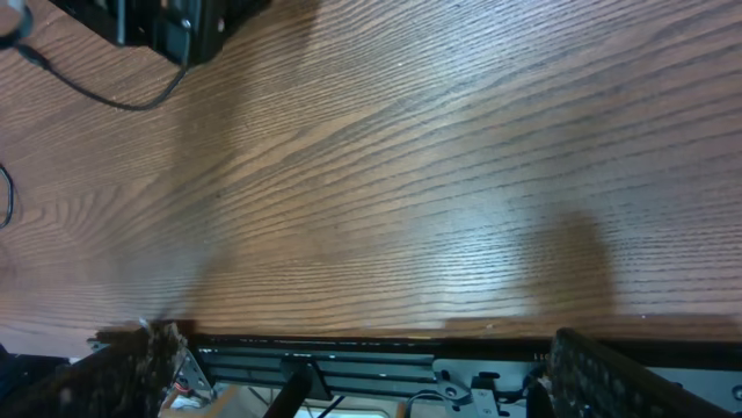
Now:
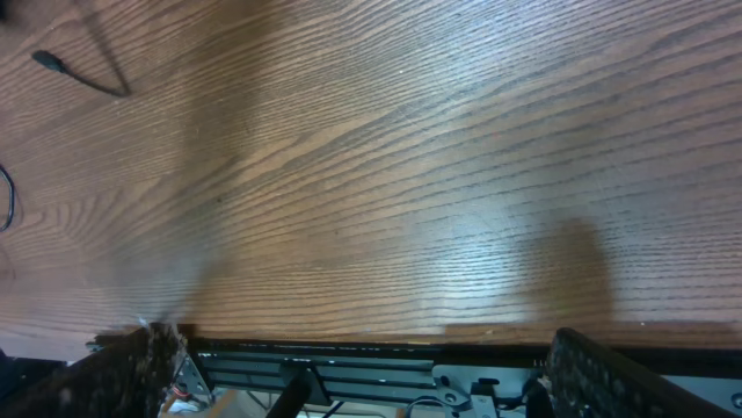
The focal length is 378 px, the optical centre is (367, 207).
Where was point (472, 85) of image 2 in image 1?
[472, 77]
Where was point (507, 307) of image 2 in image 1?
[507, 300]
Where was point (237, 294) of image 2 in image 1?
[237, 289]
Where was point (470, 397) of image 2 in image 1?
[470, 391]
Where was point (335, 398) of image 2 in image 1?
[336, 393]
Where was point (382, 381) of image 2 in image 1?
[382, 375]
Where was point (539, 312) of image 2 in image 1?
[540, 306]
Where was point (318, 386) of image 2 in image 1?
[318, 380]
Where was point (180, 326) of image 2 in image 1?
[180, 325]
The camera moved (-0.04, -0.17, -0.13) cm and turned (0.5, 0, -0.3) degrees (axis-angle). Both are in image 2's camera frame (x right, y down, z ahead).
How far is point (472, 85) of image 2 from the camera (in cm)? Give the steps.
Match in image 1: (472, 77)
Lens distortion: small
Without the rotation = (472, 77) rotated by (-0.5, 0, 0.3) degrees = (472, 81)
Shift in y = 81 - 85 = -4 px, too small to triangulate
Depth by eye ≈ 23.6 cm
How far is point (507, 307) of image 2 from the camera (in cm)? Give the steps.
Match in image 1: (507, 300)
Lens distortion: small
Without the rotation = (507, 300) rotated by (-0.5, 0, 0.3) degrees = (507, 304)
Shift in y = 304 - 307 = -3 px, too small to triangulate
Depth by eye ≈ 28.9 cm
